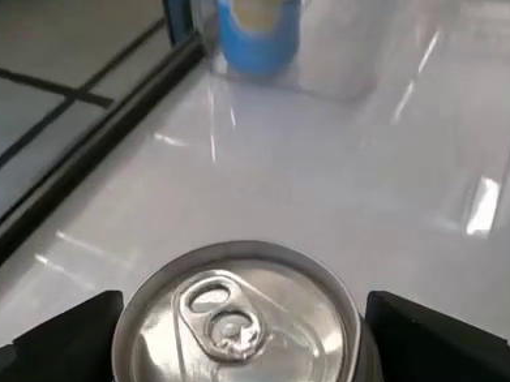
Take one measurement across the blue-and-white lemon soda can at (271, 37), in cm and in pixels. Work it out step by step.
Actual size ≈ 6.1 cm
Endpoints: (221, 37), (299, 37)
Size in the image = 299 - 221 = 78 px
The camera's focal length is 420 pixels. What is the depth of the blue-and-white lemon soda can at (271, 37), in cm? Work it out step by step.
Distance = focal length · actual size / size in the image = 420 · 6.1 / 78 = 32.8 cm
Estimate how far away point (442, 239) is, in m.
0.224
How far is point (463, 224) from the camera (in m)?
0.227
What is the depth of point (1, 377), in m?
0.062
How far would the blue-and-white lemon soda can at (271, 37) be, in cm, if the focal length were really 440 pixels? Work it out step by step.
Distance = focal length · actual size / size in the image = 440 · 6.1 / 78 = 34.4 cm
